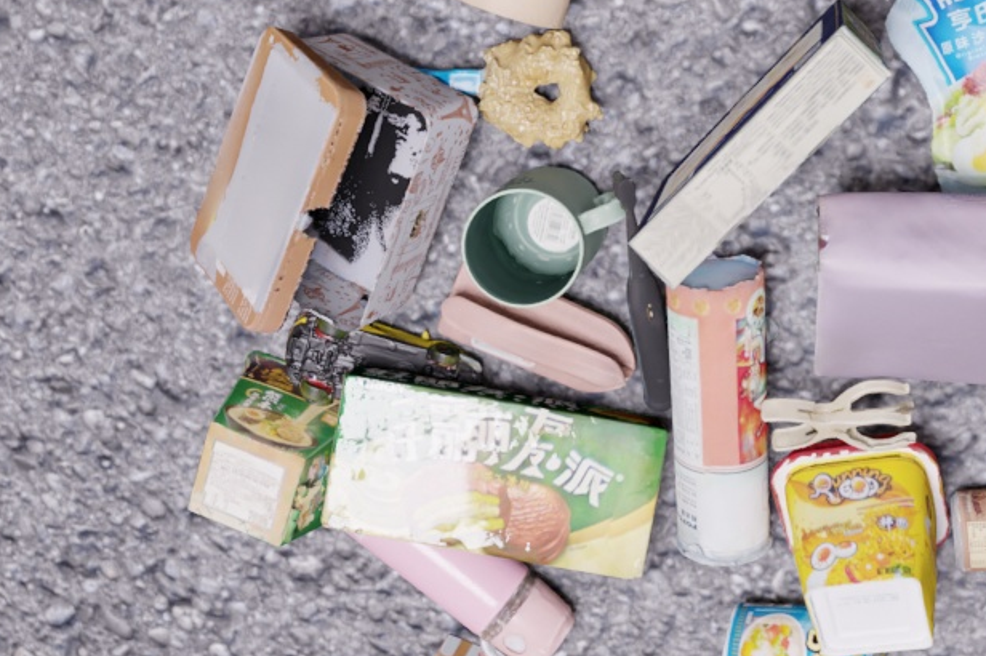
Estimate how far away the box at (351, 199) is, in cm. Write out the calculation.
Opposite edges: (367, 42), (262, 333)
Real size across the view ≈ 21.0 cm
Size in pixels = sqrt((367 - 262)^2 + (333 - 42)^2) = 309 px
Focal length ≈ 1470 px
Distance = focal length * real size / size in pixels = 1470 * 21.0 / 309 = 99.9 cm
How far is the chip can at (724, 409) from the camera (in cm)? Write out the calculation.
Opposite edges: (715, 256), (719, 566)
Real size across the view ≈ 21.9 cm
Size in pixels = sqrt((719 - 715)^2 + (566 - 256)^2) = 310 px
Distance = focal length * real size / size in pixels = 1470 * 21.9 / 310 = 103.8 cm
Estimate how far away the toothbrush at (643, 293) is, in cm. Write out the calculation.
Opposite edges: (631, 179), (661, 413)
Real size across the view ≈ 16.3 cm
Size in pixels = sqrt((661 - 631)^2 + (413 - 179)^2) = 236 px
Distance = focal length * real size / size in pixels = 1470 * 16.3 / 236 = 101.5 cm
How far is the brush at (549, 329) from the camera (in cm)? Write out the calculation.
Opposite edges: (447, 296), (635, 370)
Real size across the view ≈ 14.6 cm
Size in pixels = sqrt((635 - 447)^2 + (370 - 296)^2) = 202 px
Distance = focal length * real size / size in pixels = 1470 * 14.6 / 202 = 106.2 cm
